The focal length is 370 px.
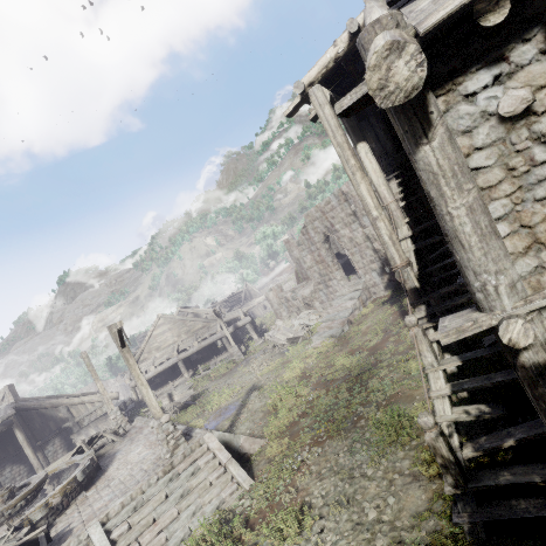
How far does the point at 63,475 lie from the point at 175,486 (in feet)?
24.6

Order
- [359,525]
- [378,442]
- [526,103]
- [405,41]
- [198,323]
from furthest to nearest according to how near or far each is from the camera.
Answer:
[198,323]
[378,442]
[359,525]
[526,103]
[405,41]

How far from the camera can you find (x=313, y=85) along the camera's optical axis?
9.27 metres

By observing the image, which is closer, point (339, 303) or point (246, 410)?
point (246, 410)

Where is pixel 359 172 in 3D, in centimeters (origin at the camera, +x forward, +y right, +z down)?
(921, 221, -257)

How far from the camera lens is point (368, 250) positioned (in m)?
23.5

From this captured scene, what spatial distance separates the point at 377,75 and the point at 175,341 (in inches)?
1379

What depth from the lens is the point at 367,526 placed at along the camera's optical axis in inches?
305

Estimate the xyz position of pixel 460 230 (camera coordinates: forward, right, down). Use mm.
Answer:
(3866, 2000, -457)

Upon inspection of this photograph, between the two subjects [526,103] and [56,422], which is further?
[56,422]

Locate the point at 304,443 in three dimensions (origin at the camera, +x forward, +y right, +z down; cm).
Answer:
(1228, 104, 536)

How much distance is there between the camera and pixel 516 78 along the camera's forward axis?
3.47 meters

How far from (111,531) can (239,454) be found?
13.5 feet

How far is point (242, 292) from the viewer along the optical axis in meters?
64.9

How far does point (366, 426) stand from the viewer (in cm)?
1127

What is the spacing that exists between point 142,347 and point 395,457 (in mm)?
30389

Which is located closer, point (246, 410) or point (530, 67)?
point (530, 67)

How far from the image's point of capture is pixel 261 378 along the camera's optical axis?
22.7 m

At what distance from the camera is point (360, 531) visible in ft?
25.4

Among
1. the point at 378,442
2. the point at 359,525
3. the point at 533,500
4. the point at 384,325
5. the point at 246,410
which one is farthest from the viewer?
the point at 384,325

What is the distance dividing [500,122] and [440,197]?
938 millimetres

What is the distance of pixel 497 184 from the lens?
12.2 feet

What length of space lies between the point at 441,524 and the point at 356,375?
26.8 feet
